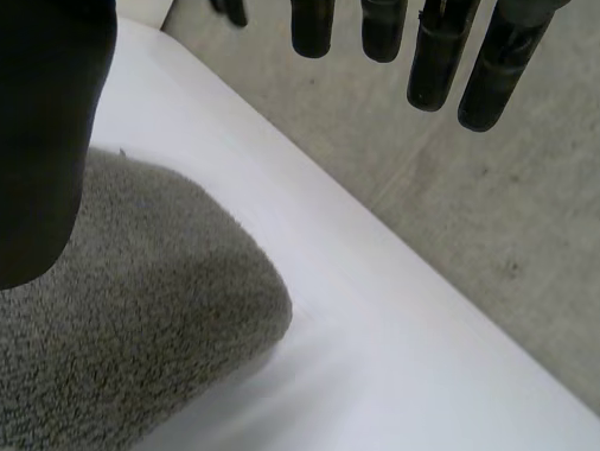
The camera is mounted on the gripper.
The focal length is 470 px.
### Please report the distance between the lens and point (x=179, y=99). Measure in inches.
25.4 in

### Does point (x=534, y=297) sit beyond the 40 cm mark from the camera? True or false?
true

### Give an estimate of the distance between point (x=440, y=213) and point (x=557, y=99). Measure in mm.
208 mm

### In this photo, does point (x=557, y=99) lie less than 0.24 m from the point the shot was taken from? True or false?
false

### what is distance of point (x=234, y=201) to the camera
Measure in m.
0.509 m

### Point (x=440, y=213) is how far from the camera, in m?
0.681 m

